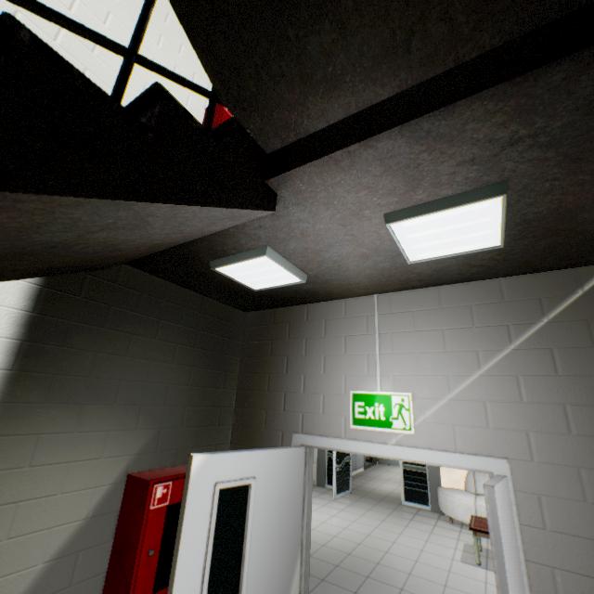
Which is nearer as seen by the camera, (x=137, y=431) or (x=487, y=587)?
(x=137, y=431)

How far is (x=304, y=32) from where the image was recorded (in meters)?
0.92

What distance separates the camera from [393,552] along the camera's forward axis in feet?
17.3

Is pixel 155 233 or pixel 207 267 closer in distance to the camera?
pixel 155 233

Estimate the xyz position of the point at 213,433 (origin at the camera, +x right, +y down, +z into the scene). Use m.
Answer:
(-0.77, 1.27, 2.77)

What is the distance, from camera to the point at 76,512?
1811mm

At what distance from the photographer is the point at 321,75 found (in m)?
1.03

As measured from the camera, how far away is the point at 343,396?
2467 mm

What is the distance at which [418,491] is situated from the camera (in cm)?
785

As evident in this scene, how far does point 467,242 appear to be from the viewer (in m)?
1.62

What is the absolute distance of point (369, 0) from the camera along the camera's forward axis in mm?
834

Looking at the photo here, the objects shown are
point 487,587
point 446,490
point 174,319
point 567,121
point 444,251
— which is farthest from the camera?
point 446,490

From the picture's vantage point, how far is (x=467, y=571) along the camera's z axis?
4.79 metres

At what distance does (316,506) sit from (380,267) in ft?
24.8

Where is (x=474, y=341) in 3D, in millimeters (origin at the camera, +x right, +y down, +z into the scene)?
(1254, 311, 2096)

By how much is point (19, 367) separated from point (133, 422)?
806mm

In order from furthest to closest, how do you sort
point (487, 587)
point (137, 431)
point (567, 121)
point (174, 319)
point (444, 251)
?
point (487, 587)
point (174, 319)
point (137, 431)
point (444, 251)
point (567, 121)

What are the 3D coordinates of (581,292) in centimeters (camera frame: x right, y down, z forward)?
(179, -3, 187)

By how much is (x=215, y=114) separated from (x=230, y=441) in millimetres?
3313

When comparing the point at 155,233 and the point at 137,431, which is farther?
the point at 137,431

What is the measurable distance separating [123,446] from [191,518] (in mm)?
722

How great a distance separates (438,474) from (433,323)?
291 inches

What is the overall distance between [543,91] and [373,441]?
2.18m
